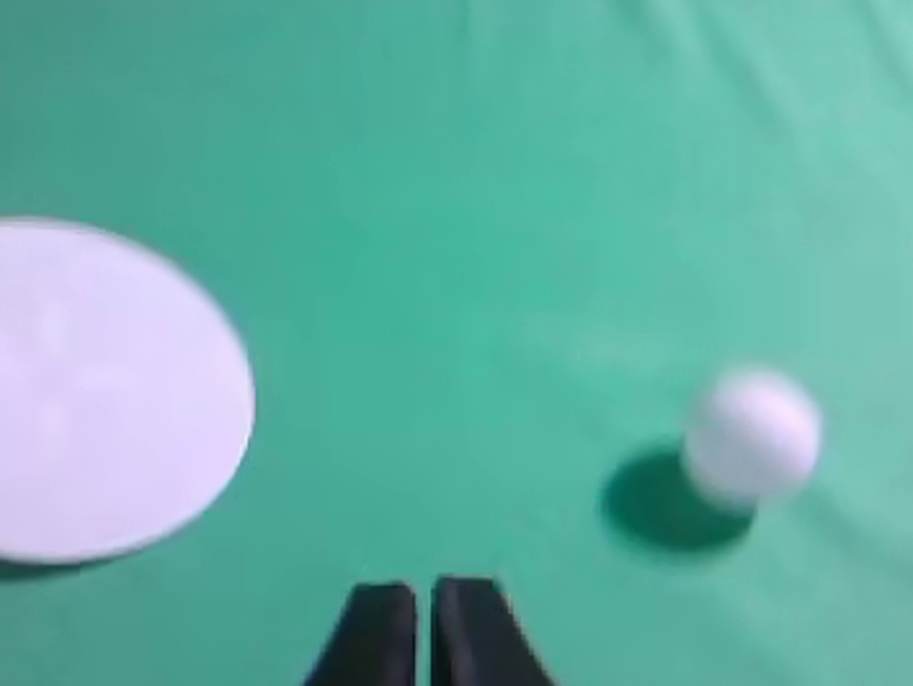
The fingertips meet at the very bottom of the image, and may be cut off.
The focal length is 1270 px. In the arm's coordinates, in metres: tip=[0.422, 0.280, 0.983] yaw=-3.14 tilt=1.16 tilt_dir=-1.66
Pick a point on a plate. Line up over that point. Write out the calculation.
Plate: pixel (37, 393)
Where the gripper would land: below the image
Error right in the image ≈ -0.075 m
Error up in the image ≈ 0.179 m
Image right, in the arm's axes = (cos(yaw), sin(yaw)) = (cos(-3.14), sin(-3.14)) = (-1.000, -0.002)
Image up, in the arm's axes = (-sin(yaw), cos(yaw)) = (0.002, -1.000)
Move = error right · image right + error up · image up = -0.075 · (-1.000, -0.002) + 0.179 · (0.002, -1.000) = (0.075, -0.179) m
Target = tip + move = (0.422, 0.280) + (0.075, -0.179) = (0.497, 0.101) m
Length of the move = √(0.075² + (-0.179)²) = 0.194 m
Lined up already (within 0.02 m)? 0.194 ≥ 0.02, so no
